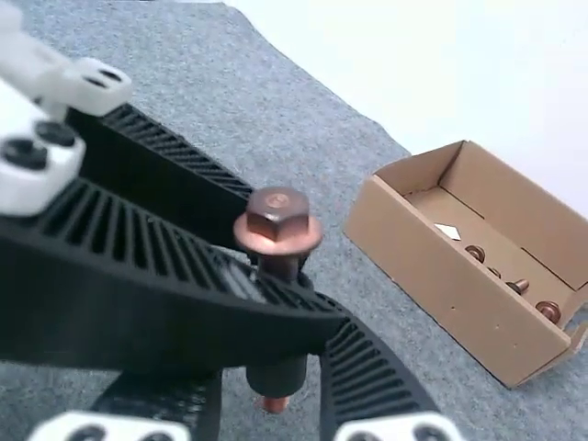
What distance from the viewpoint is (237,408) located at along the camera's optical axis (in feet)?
0.812

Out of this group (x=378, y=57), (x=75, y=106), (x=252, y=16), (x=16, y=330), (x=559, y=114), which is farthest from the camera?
(x=252, y=16)

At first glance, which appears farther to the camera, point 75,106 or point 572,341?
point 572,341

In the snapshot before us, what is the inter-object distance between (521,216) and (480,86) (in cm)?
15.1

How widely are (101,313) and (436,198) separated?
452 millimetres

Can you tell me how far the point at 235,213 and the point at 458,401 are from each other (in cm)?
26.1

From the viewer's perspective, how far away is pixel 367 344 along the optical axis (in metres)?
0.102

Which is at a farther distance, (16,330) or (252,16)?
(252,16)

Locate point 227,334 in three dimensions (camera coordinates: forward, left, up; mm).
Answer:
(83, 15, -23)

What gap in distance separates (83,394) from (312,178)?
282 mm

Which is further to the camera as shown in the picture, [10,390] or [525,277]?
[525,277]

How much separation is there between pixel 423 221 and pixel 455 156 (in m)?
0.188

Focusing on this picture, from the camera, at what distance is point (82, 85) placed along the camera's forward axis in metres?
0.091

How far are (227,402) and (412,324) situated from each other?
160mm

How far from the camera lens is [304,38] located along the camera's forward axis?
62.2 cm

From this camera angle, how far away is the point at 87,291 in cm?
6.2

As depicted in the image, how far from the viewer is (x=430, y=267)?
33.0 cm

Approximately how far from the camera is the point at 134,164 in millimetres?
100

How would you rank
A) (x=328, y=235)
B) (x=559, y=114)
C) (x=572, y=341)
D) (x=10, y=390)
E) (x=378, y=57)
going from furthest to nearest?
(x=378, y=57)
(x=559, y=114)
(x=328, y=235)
(x=572, y=341)
(x=10, y=390)

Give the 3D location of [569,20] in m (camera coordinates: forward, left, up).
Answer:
(0.389, -0.251, 0.189)

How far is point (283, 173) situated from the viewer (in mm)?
426

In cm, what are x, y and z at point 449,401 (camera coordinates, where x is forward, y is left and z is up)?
(29.4, -10.4, -12.8)

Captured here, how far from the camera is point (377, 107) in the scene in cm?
56.8
